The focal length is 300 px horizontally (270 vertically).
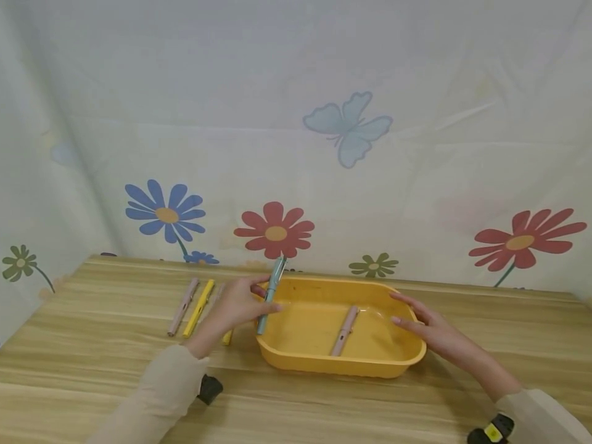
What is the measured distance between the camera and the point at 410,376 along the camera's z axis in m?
0.462

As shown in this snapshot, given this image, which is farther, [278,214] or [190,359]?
[278,214]

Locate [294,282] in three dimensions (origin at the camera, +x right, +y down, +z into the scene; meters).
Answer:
(-0.004, 0.120, 0.541)

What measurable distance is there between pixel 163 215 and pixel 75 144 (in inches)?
7.53

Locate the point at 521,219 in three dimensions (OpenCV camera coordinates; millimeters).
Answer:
(367, -4, 537)

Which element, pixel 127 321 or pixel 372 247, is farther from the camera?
pixel 372 247

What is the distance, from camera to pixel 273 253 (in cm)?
60.8

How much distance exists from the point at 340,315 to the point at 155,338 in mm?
312

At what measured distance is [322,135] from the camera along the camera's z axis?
17.82 inches

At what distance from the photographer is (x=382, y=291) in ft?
1.718

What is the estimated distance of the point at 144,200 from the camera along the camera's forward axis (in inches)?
20.62

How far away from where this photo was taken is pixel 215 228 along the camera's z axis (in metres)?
0.564

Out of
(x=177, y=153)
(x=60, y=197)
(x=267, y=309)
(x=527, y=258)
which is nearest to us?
(x=267, y=309)

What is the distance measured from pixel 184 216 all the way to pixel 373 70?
0.395 m

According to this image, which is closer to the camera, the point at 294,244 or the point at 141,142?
the point at 141,142

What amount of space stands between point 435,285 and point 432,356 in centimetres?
18.9

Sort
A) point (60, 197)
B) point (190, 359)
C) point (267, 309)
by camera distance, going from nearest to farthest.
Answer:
point (190, 359), point (267, 309), point (60, 197)

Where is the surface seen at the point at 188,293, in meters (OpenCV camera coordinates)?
(-0.203, 0.149, 0.548)

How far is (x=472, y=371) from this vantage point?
397 mm

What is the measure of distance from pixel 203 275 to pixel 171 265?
88 mm

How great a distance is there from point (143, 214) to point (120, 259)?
182mm

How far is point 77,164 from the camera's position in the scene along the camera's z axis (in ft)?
1.614

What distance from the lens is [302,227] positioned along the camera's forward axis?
0.567 meters
